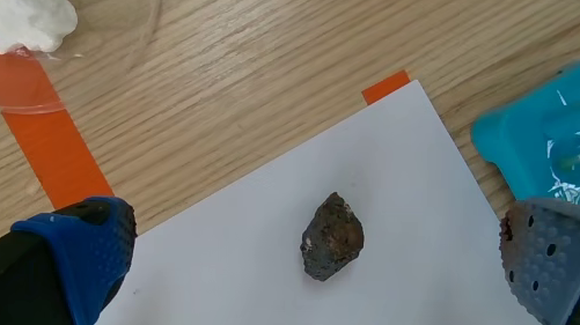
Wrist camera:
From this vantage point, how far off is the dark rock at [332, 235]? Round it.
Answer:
15 cm
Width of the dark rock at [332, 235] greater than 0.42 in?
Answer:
yes
